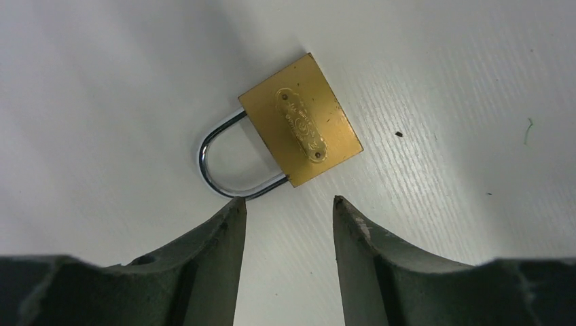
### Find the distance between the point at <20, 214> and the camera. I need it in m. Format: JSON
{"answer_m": 0.215}

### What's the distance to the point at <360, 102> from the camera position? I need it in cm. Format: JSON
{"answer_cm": 18.6}

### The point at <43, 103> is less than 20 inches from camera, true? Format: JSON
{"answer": true}

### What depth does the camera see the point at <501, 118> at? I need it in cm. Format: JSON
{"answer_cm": 18.5}

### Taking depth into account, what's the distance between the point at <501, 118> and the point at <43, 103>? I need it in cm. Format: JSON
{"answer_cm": 29.9}

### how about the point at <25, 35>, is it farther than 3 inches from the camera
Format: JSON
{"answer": true}

